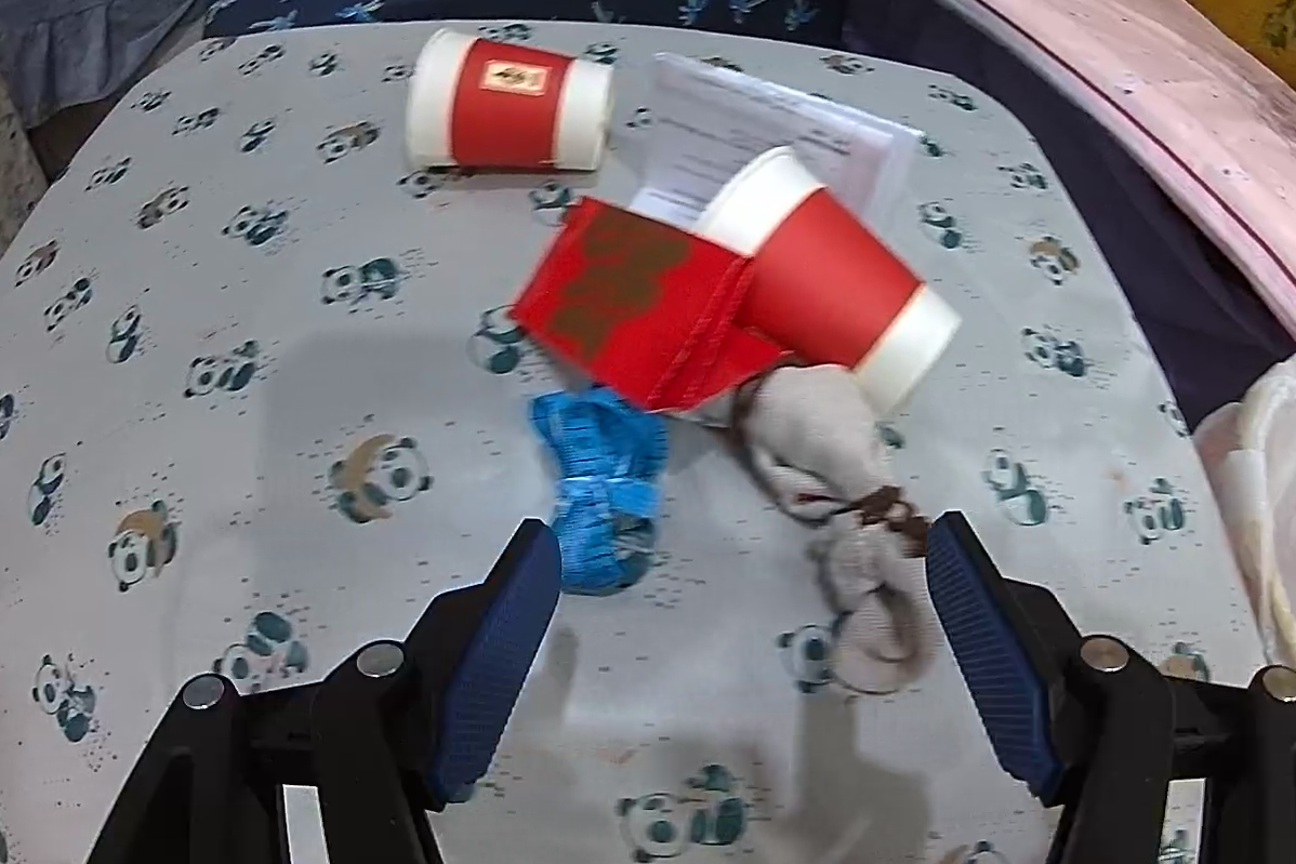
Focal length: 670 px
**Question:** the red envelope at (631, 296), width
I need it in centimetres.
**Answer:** 5.1 cm.

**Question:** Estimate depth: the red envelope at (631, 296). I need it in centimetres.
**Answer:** 20.1 cm.

